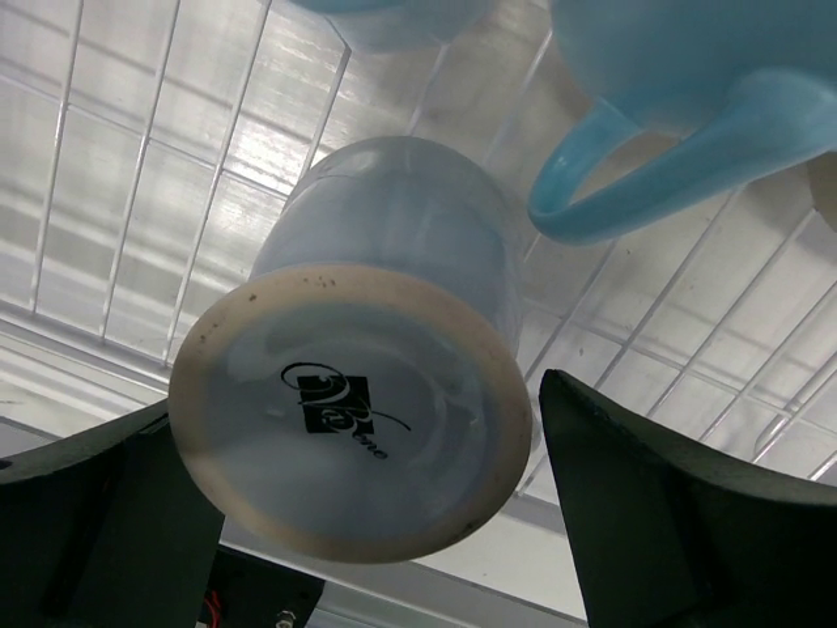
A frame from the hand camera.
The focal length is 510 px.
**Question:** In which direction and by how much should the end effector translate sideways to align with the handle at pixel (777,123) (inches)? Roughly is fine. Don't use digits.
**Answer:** Two inches to the right.

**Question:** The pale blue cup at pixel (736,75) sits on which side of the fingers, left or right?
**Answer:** Right.

